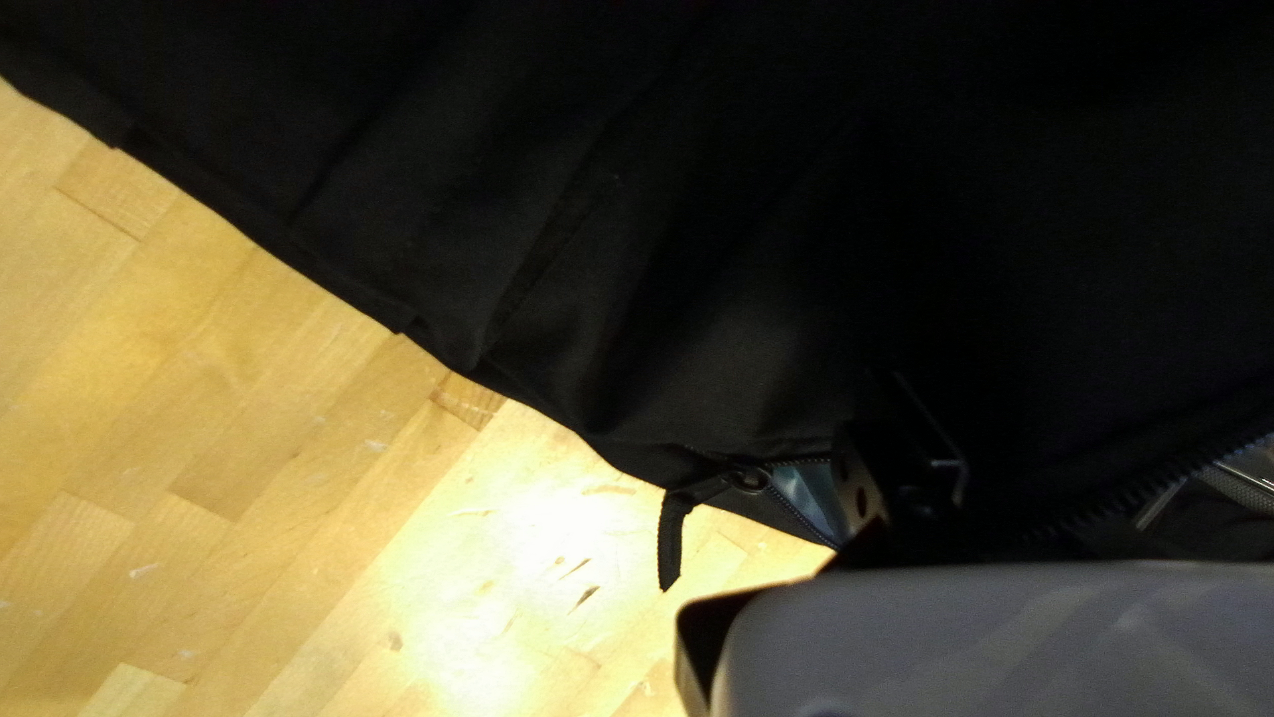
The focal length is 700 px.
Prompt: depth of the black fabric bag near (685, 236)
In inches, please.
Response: Approximately 7.3 in

